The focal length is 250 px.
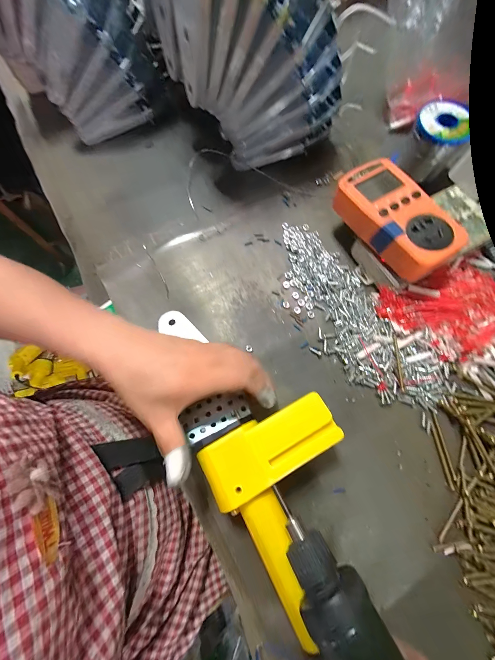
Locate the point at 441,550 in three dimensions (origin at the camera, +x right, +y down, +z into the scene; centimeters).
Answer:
(16.6, 18.9, 21.5)

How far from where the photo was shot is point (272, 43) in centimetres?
23.6

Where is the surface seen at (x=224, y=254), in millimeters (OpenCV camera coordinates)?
(-29, -92, 306)

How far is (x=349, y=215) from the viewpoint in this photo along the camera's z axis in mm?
258

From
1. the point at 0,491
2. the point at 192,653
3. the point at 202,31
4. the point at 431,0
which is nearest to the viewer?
the point at 0,491

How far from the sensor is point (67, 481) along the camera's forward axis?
0.215 m

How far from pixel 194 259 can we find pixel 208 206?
84 millimetres

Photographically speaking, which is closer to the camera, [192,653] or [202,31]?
[202,31]

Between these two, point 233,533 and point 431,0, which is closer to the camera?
point 233,533

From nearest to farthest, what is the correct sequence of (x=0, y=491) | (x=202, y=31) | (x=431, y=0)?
(x=0, y=491) < (x=202, y=31) < (x=431, y=0)

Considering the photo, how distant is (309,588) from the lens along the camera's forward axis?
0.152 meters

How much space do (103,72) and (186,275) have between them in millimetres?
268

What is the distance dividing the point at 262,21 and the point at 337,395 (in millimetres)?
349

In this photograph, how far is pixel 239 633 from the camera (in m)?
0.688

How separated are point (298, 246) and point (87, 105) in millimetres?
329

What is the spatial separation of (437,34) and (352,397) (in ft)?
1.489

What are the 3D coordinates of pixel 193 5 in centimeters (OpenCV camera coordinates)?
(-4.5, -26.9, 20.9)

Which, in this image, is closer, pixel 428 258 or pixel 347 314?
pixel 428 258

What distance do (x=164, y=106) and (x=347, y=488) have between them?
0.532m

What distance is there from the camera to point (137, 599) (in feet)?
0.804

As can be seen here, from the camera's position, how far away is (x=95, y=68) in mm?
300

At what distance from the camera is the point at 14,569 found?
14.2 cm

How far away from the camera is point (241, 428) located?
0.205 metres
